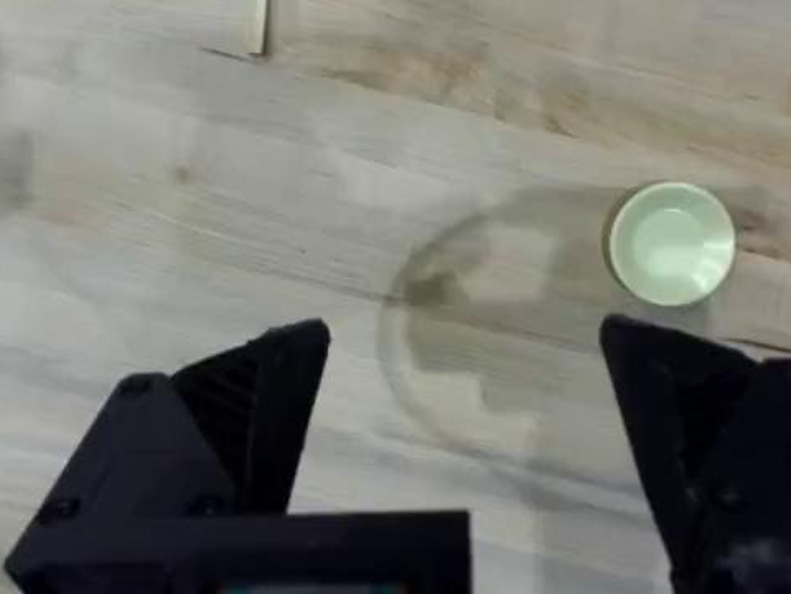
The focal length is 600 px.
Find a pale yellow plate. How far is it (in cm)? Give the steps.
Location: (671, 230)
Edge pixels: (607, 245), (734, 245)
Size in the image = 734 - 607 = 127 px
True size ~ 8.1 cm
Depth = focal length * true size / size in the image = 600 * 8.1 / 127 = 38.3 cm
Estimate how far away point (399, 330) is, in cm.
41.0
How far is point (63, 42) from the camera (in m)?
0.399
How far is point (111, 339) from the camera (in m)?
0.416
